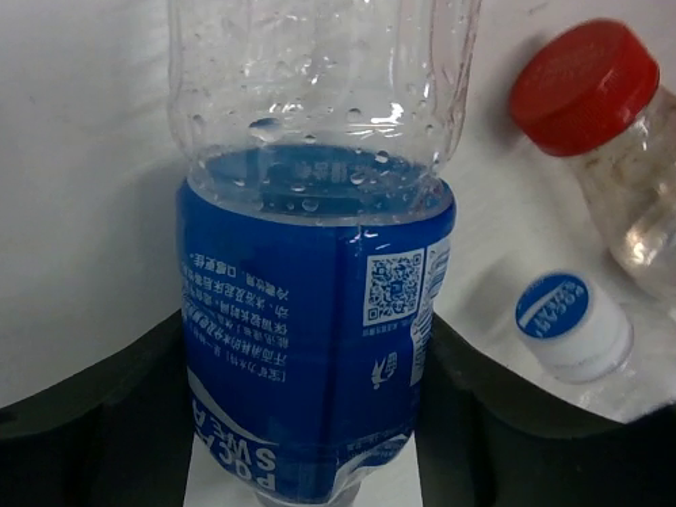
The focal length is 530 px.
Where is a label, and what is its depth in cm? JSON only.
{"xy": [309, 317], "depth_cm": 9.5}
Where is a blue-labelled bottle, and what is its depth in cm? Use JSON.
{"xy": [324, 42], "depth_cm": 14.5}
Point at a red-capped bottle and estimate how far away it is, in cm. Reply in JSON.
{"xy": [664, 171], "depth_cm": 17.1}
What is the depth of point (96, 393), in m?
0.085
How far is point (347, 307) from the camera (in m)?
0.095
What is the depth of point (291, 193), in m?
0.098
